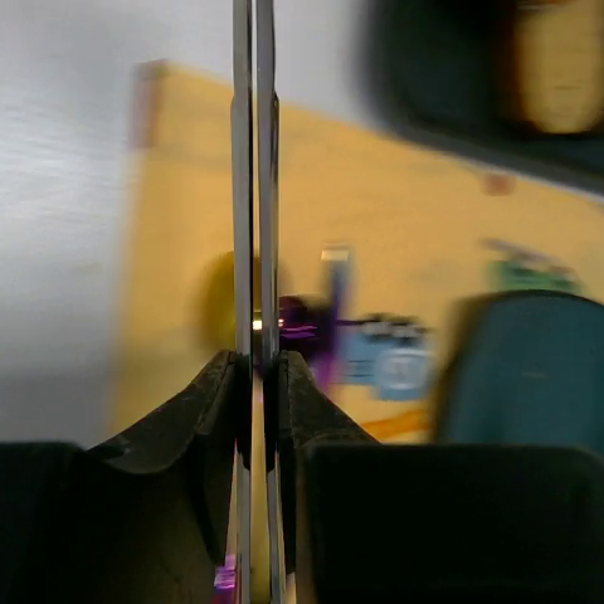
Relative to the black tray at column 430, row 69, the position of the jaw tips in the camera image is lower.
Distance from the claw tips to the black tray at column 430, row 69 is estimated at 0.19 meters.
